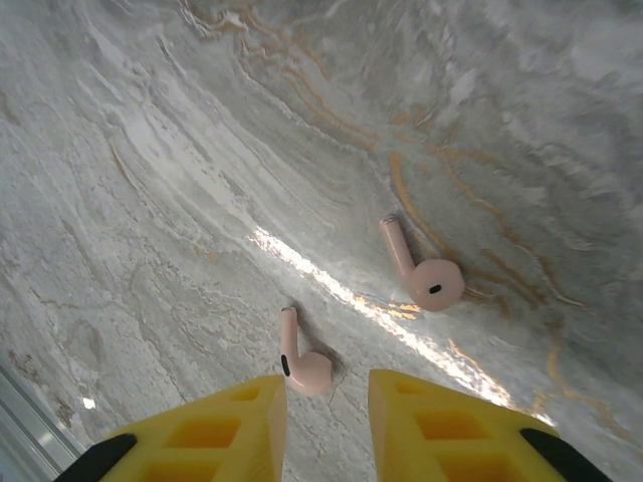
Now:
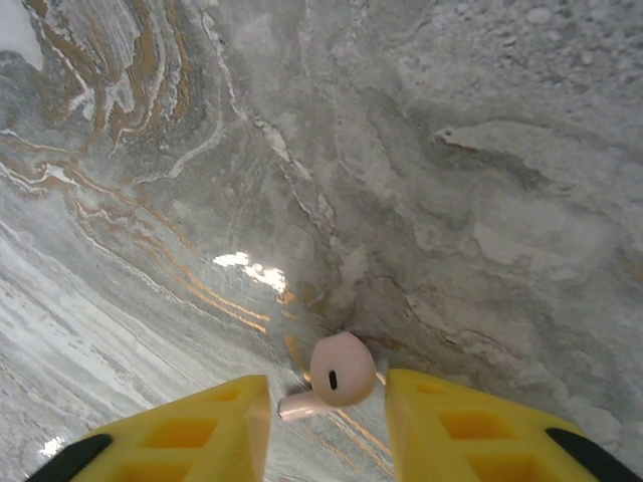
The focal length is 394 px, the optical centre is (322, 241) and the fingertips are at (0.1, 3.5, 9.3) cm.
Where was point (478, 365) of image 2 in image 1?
[555, 177]
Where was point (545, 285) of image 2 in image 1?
[625, 99]
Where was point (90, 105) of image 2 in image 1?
out of view
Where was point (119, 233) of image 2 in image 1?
[270, 68]
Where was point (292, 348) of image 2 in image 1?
[394, 166]
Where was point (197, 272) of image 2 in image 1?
[328, 99]
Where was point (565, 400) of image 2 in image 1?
[629, 209]
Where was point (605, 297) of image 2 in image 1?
out of view
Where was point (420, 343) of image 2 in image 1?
[506, 157]
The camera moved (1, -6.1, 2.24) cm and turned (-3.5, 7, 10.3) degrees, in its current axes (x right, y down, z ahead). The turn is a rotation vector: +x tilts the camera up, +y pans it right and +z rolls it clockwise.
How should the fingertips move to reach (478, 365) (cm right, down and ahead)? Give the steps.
Match in image 1: (555, 177)
Lens distortion: small
With the camera's turn undone = (555, 177) rotated by (3.5, -7, -10.3) degrees = (481, 122)
Disparity in y = 122 - 365 = -243 px
Pixels from centre = 122 - 241 = -119 px
Depth = (focal length * move down - pixels from centre * move ahead) / disparity = (394 * (-6.1) - (-119) * 2.24) / (-243) = (-2403.4 - (-266.56)) / (-243) = -2136.84 / (-243) = 8.8 cm
Right of the camera = (x - centre x) * depth / focal length = (478 - 322) * 8.8 / 394 = 3.5 cm
Down from the camera = (y - centre y) * depth / focal length = (365 - 241) * 8.8 / 394 = 2.8 cm
From the fingertips = (right, down, depth) - fingertips = (3.5, 2.8, 8.8) - (0.1, 3.5, 9.3) = (3.4, -0.7, -0.5) cm
Would the fingertips close on that exact spot? maybe
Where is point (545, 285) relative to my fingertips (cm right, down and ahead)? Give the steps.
Match in image 1: (625, 99)
Lens distortion: small
With the camera's turn undone = (625, 99) rotated by (3.5, -7, -10.3) degrees = (532, 38)
Disparity in y = 38 - 285 = -247 px
Pixels from centre = 38 - 241 = -203 px
Depth = (focal length * move down - pixels from centre * move ahead) / disparity = (394 * (-6.1) - (-203) * 2.24) / (-247) = (-2403.4 - (-454.72)) / (-247) = -1948.68 / (-247) = 7.9 cm
Right of the camera = (x - centre x) * depth / focal length = (545 - 322) * 7.9 / 394 = 4.5 cm
Down from the camera = (y - centre y) * depth / focal length = (285 - 241) * 7.9 / 394 = 0.9 cm
From the fingertips = (right, down, depth) - fingertips = (4.5, 0.9, 7.9) - (0.1, 3.5, 9.3) = (4.4, -2.6, -1.4) cm
Would the fingertips close on that exact spot? no
